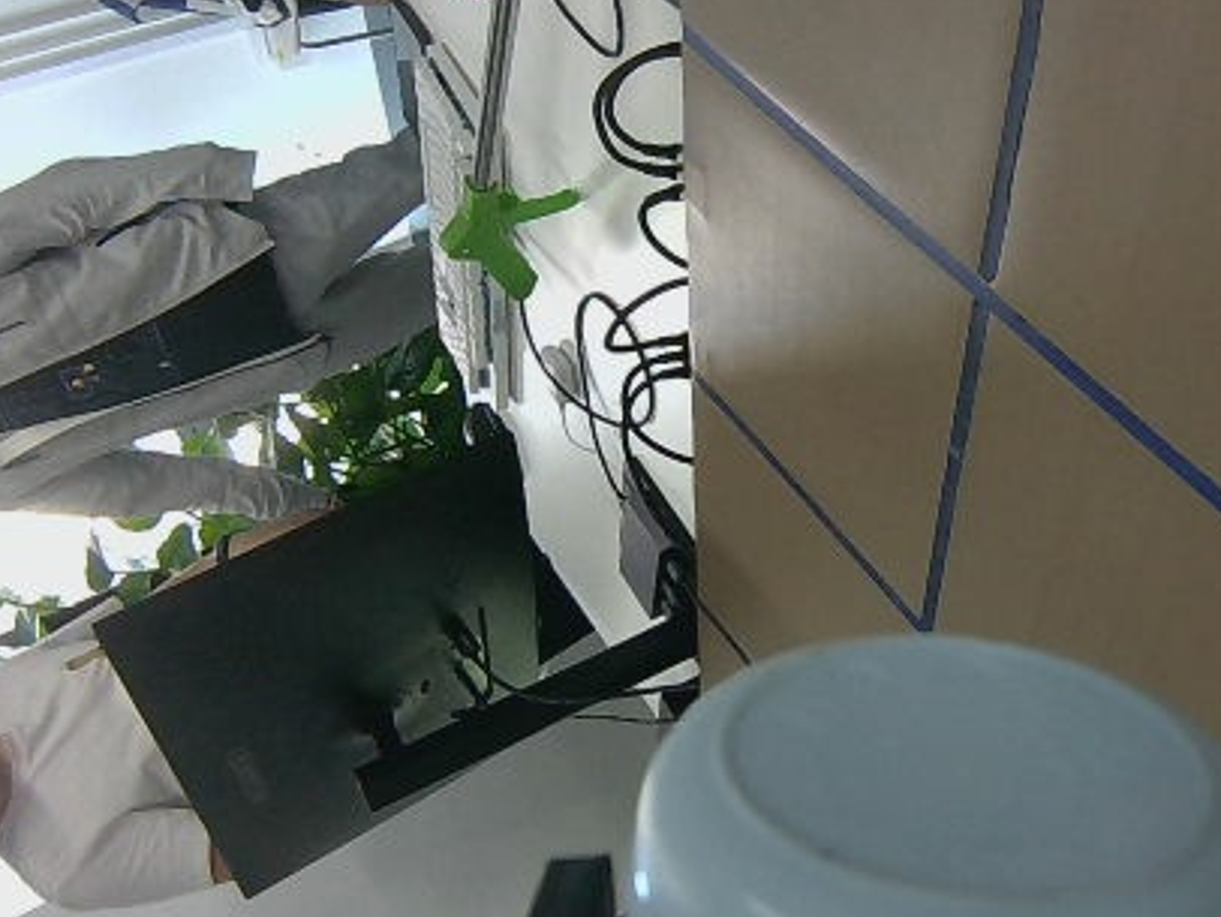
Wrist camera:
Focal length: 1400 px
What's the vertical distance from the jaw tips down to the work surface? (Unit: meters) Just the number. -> 0.266
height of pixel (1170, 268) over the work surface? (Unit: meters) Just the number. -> 0.000
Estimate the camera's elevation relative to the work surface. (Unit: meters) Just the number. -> 0.321
